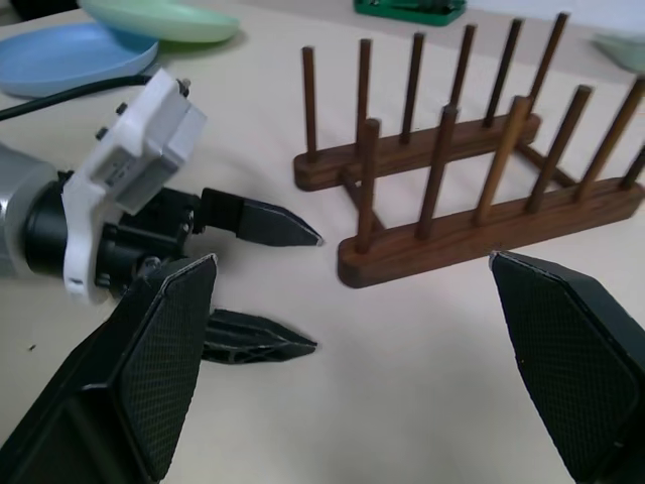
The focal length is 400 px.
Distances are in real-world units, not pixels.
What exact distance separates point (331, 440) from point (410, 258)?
0.341ft

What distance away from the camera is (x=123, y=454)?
61 millimetres

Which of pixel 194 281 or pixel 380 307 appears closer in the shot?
pixel 194 281

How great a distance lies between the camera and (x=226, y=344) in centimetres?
18.4

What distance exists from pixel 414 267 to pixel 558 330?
0.152 meters

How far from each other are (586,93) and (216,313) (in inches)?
8.25

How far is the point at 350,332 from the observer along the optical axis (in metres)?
0.204

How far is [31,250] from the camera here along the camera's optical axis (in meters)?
0.180

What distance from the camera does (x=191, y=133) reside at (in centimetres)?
16.2

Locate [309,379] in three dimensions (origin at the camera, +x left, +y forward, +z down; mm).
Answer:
(4, 186, 64)

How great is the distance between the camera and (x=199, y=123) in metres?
0.168

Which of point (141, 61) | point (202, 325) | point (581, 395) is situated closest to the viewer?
point (581, 395)

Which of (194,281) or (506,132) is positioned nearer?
(194,281)

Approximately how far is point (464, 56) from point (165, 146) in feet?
0.710

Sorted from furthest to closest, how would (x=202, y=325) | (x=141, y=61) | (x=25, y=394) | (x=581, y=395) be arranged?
(x=141, y=61) > (x=25, y=394) > (x=202, y=325) > (x=581, y=395)

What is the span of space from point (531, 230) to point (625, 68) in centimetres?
33.7

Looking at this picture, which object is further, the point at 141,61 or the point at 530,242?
the point at 141,61

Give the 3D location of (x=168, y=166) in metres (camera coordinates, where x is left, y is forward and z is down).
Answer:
(0.056, 0.151, -0.029)

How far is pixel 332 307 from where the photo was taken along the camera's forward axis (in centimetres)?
21.6

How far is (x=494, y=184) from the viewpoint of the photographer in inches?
8.47

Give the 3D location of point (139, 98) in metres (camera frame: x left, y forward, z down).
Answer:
(0.066, 0.148, -0.054)

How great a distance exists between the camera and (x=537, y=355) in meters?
0.082

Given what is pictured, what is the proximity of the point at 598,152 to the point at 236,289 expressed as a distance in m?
0.221
